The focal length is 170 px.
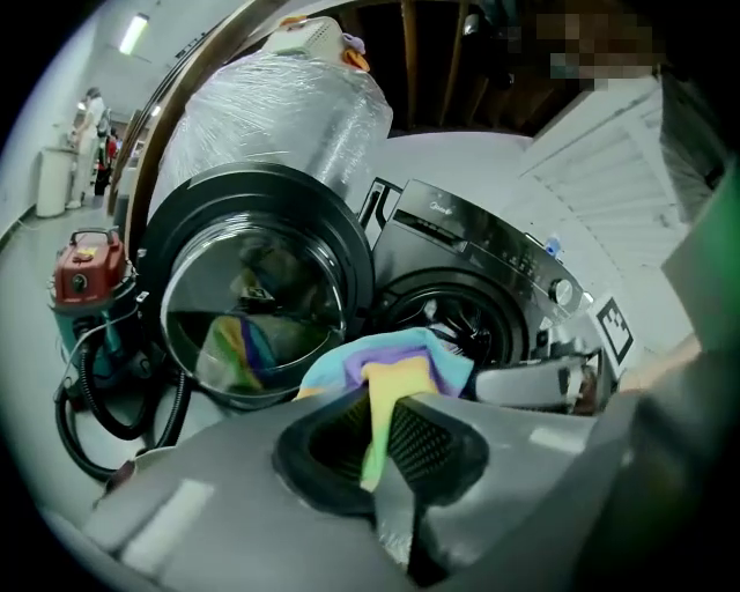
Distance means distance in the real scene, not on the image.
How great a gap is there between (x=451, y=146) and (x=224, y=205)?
1.906 meters

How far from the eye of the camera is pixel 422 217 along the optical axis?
392 mm

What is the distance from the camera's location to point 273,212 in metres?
0.221

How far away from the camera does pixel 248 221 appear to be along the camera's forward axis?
198mm

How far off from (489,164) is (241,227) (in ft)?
6.837

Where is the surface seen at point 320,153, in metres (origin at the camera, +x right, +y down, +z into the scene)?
(-0.116, -0.332, 0.317)

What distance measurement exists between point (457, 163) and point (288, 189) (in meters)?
1.778

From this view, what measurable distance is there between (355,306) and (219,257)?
10.65 inches

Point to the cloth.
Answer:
(387,389)

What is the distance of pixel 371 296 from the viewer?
399 mm

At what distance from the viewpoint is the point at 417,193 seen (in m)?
0.390

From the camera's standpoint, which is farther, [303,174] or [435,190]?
[435,190]

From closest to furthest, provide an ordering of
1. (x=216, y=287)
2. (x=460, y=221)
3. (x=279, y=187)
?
1. (x=216, y=287)
2. (x=279, y=187)
3. (x=460, y=221)

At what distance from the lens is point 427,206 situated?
385 millimetres

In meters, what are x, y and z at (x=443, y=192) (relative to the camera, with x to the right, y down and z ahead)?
(0.175, -0.264, 0.371)

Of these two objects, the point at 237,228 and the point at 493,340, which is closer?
the point at 237,228

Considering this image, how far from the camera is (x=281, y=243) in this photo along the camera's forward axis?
21.8 centimetres

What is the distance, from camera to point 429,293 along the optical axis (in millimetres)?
420
